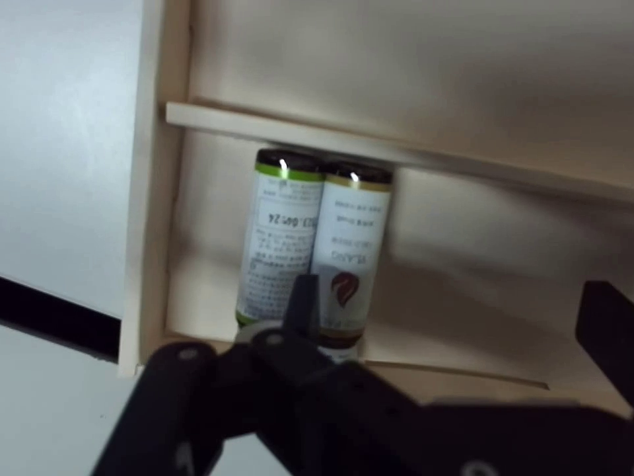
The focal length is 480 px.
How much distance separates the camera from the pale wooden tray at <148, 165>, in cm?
about 16 centimeters
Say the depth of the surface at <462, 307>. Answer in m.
about 0.20 meters
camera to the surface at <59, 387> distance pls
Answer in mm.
about 209 millimeters
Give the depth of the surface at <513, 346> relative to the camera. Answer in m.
about 0.20 meters
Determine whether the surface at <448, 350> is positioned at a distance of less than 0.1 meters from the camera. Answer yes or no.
no
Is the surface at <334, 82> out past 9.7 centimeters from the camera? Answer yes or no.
yes
